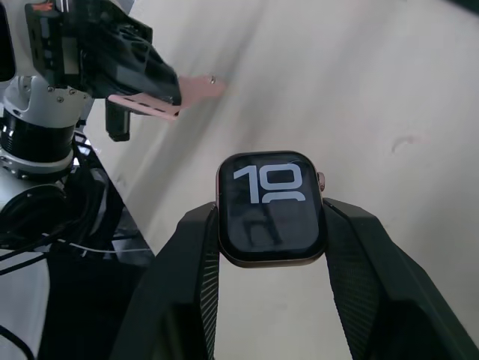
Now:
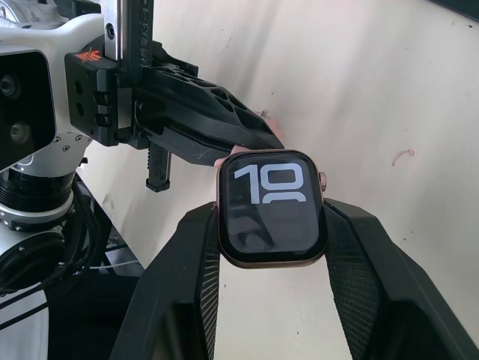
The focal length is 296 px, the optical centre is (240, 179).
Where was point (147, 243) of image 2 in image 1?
[151, 218]
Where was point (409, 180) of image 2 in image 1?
[393, 166]
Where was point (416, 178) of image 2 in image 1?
[400, 165]
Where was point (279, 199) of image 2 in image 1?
moved
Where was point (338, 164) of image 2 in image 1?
[332, 151]
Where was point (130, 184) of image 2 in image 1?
[141, 165]
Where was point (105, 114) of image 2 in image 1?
moved
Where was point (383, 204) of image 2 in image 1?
[368, 188]
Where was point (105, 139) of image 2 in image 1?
moved
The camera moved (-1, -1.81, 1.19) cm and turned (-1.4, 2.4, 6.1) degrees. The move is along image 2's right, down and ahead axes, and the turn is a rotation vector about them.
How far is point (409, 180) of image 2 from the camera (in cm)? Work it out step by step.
Same point in image 1: (393, 166)
Lens distortion: small
Corrected for the turn = (393, 166) rotated by (1.4, -2.4, -6.1) degrees = (375, 144)
Shift in y = 144 - 180 = -36 px
Pixels from centre = 144 - 179 = -35 px
Depth = (focal length * move down - pixels from centre * move ahead) / shift = (296 * (-1.81) - (-35) * 1.19) / (-36) = (-535.76 - (-41.65)) / (-36) = -494.11 / (-36) = 13.7 cm
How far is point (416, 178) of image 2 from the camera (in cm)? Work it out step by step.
Same point in image 1: (400, 165)
Lens distortion: small
Corrected for the turn = (400, 165) rotated by (1.4, -2.4, -6.1) degrees = (382, 142)
Shift in y = 142 - 178 = -36 px
Pixels from centre = 142 - 179 = -37 px
Depth = (focal length * move down - pixels from centre * move ahead) / shift = (296 * (-1.81) - (-37) * 1.19) / (-36) = (-535.76 - (-44.03)) / (-36) = -491.73 / (-36) = 13.7 cm
